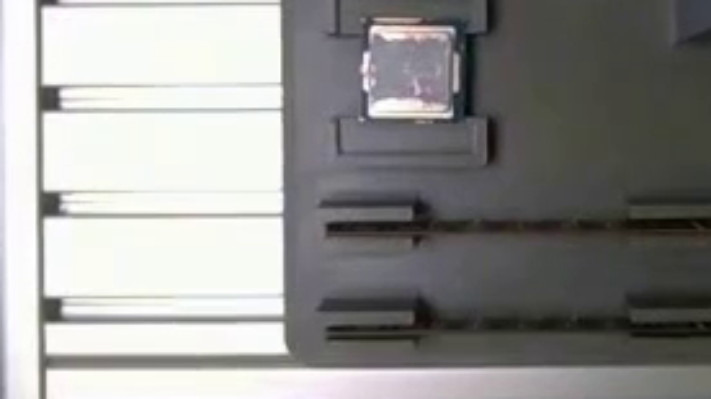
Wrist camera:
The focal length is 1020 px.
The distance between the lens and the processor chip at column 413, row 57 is 0.358m.
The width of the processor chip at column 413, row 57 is 0.034m.
